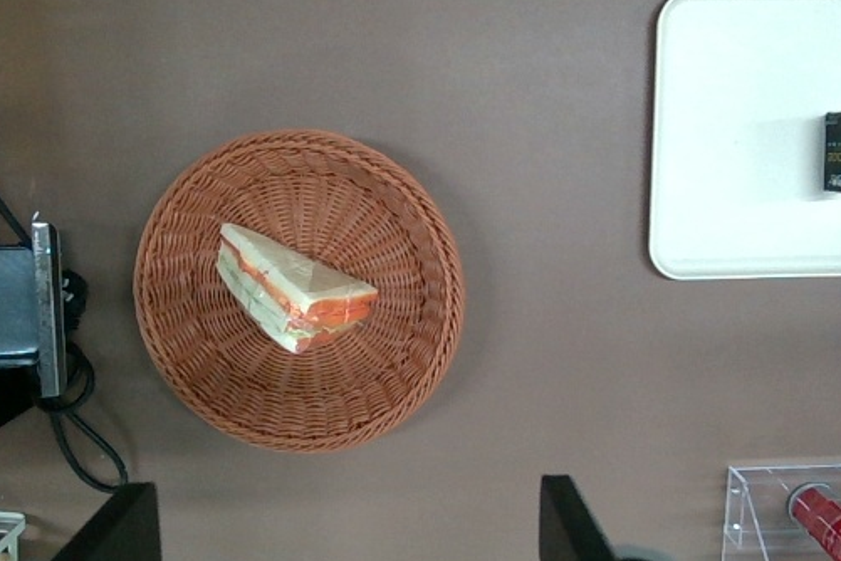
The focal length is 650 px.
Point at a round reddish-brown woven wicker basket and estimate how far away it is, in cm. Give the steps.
Pixel: (318, 192)
Endpoints: (135, 291), (464, 291)
Span in pixels = 464 - 135 = 329 px
Physical span ~ 29.4 cm
Distance = focal length * physical span / span in pixels = 650 * 29.4 / 329 = 58.1 cm
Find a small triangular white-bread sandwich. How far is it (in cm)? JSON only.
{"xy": [318, 294], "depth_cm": 51.4}
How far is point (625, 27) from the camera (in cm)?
59.1
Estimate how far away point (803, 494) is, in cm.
66.8
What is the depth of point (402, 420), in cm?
60.2
